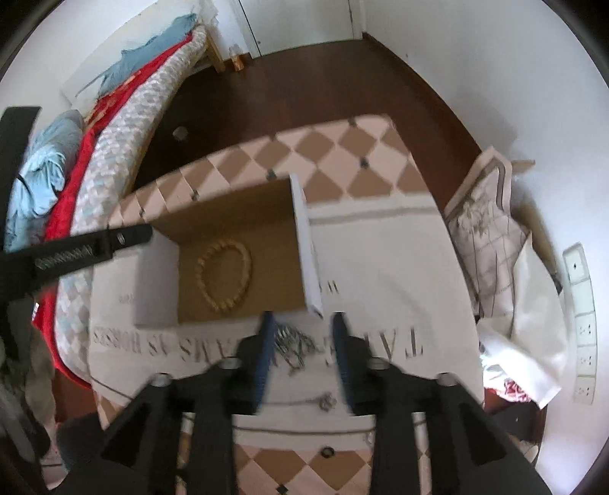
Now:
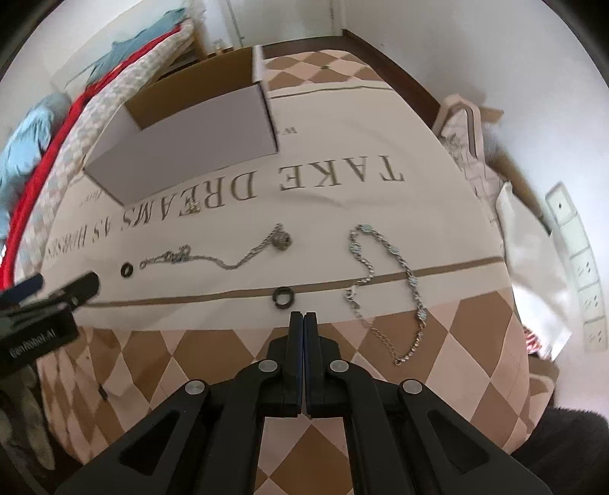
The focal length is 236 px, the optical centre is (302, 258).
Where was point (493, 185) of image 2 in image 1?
[514, 242]
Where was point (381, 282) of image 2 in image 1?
hidden
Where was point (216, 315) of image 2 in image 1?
[282, 442]
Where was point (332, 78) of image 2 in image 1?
[373, 189]
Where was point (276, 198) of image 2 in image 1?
[322, 373]
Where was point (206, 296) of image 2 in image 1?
[273, 431]
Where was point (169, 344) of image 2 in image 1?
[248, 453]
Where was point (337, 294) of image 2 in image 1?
[359, 436]
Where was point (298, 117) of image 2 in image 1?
[339, 267]
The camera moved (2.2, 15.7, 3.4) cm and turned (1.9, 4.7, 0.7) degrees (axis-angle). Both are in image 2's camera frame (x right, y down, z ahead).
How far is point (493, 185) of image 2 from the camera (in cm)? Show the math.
In image 1: (514, 242)
Lens distortion: too large to triangulate
Depth ≈ 43.6 cm
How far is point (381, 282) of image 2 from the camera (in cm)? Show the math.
In image 1: hidden, so can't triangulate
Depth ≈ 13.8 cm
